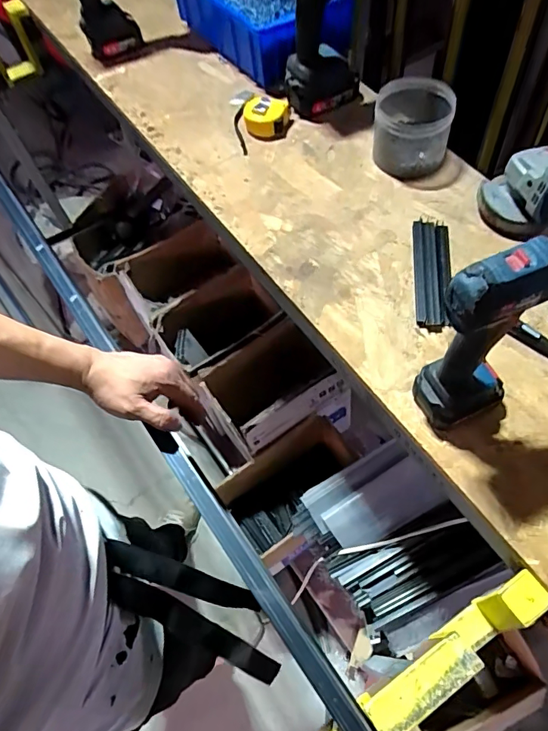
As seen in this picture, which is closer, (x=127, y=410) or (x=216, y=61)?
(x=127, y=410)

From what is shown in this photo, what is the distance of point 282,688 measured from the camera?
106.9 centimetres

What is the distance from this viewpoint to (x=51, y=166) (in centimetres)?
263.4

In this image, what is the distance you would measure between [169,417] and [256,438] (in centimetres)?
59.3

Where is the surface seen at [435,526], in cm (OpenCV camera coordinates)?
(30.6, 30.4, 78.3)

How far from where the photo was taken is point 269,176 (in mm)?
798

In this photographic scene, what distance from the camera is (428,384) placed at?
504 millimetres

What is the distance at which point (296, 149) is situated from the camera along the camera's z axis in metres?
0.84

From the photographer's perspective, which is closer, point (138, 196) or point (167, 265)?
point (167, 265)

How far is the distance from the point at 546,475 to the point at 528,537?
0.251 ft

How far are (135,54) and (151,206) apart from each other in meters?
0.64

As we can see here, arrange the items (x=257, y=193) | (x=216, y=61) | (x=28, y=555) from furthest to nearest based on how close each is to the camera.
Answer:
(x=216, y=61), (x=257, y=193), (x=28, y=555)

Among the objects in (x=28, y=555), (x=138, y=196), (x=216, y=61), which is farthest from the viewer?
(x=138, y=196)

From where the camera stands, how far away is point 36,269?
7.785 feet

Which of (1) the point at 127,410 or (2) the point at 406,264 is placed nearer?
(1) the point at 127,410

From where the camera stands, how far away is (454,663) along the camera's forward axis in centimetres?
38.4

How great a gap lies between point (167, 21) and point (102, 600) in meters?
1.19

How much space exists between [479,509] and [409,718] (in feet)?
0.74

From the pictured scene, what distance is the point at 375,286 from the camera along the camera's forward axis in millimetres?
655

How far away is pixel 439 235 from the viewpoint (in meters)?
0.69

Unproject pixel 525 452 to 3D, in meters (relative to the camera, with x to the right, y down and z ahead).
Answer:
(0.294, 0.102, 0.492)

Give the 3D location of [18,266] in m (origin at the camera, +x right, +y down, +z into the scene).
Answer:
(-1.178, -0.412, 2.416)

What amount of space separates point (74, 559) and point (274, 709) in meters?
1.06
